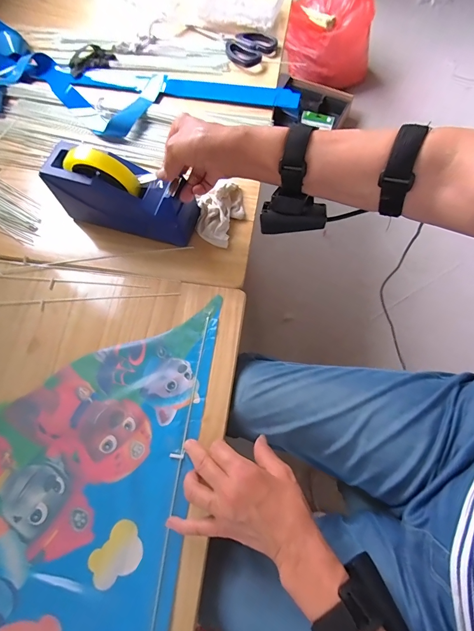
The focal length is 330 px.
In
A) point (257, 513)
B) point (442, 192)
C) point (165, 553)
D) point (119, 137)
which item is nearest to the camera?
point (442, 192)

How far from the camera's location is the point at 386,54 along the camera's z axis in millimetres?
1284

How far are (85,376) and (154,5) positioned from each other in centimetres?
77.5

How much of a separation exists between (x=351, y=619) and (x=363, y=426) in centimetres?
17.9

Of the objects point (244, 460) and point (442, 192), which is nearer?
point (442, 192)

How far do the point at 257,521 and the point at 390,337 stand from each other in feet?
2.46

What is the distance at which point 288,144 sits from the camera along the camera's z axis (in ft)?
1.04

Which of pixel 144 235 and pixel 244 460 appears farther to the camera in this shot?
pixel 144 235

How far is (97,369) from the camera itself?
0.45 m

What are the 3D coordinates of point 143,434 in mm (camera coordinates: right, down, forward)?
(-119, 152, 420)

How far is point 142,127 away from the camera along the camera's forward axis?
598 mm

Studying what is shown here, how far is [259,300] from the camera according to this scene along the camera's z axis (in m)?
0.97

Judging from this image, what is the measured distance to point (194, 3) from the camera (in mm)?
684

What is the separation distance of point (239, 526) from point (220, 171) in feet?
1.23

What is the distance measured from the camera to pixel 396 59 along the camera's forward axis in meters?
1.30

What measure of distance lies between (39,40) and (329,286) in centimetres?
86.1

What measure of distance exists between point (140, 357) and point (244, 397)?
6.05 inches

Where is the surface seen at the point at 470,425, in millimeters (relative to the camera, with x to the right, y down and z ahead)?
(248, 118, 351)

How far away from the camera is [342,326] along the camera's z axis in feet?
3.16

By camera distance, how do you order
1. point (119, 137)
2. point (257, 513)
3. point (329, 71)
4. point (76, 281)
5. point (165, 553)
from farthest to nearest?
point (329, 71) → point (119, 137) → point (76, 281) → point (165, 553) → point (257, 513)

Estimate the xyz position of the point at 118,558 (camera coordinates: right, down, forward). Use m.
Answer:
(-0.136, 0.279, 0.377)

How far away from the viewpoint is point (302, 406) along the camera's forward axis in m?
0.41

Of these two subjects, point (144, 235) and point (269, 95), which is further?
point (269, 95)
